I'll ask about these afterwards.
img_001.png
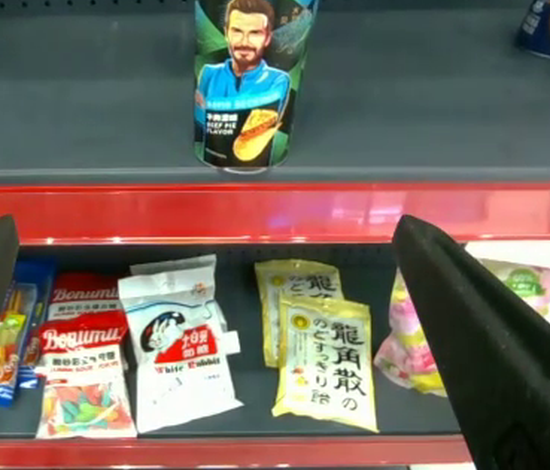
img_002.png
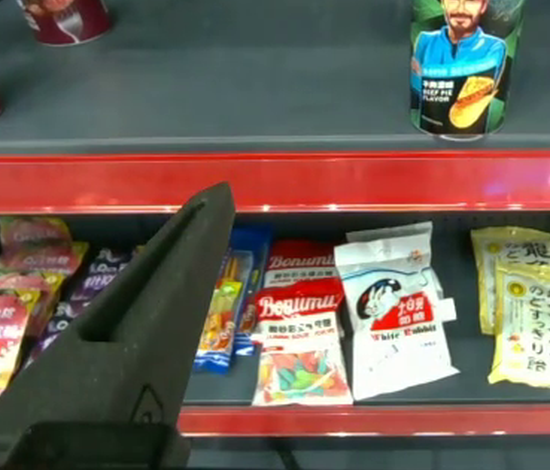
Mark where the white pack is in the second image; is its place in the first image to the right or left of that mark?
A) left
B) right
A
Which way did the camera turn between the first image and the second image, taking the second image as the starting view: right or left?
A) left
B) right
B
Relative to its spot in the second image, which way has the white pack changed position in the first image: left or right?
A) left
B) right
A
